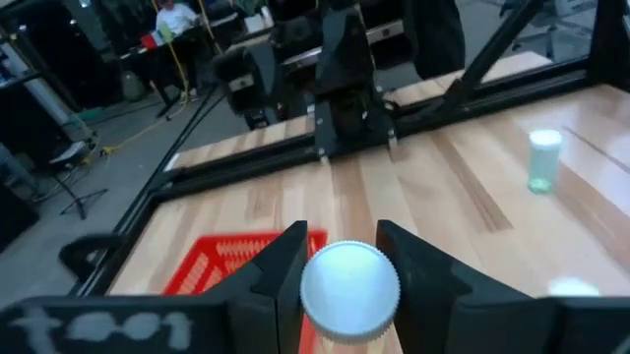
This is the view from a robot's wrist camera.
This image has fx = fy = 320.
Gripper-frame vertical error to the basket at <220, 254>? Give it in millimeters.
The up/down move of the end effector in its own frame that lines it up with the basket at <220, 254> is 141 millimeters down.
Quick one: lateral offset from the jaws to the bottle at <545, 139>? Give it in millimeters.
Roughly 209 millimeters to the right for the bottle at <545, 139>.
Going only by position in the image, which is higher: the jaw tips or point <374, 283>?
The jaw tips are higher in the image.
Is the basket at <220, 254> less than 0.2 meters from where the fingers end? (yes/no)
no
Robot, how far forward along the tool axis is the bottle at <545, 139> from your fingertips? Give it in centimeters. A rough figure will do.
That'd be 20 centimeters.
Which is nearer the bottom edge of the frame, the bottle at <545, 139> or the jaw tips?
The jaw tips are closer to the bottom edge than the bottle at <545, 139>.
